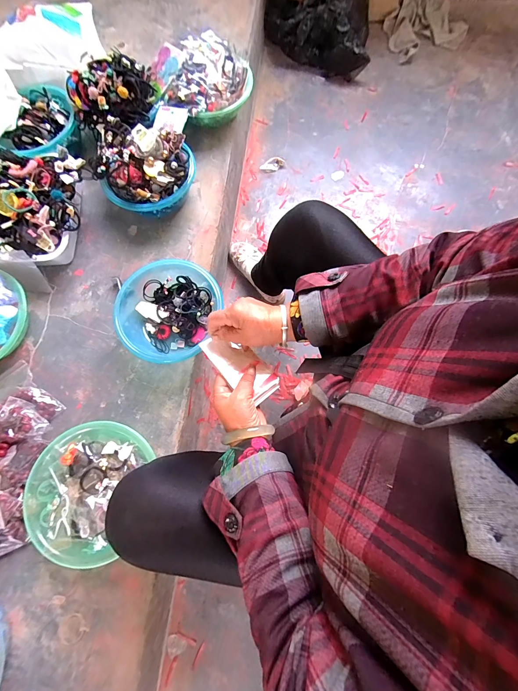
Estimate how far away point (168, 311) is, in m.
0.60
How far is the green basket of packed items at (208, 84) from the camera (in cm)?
76.8
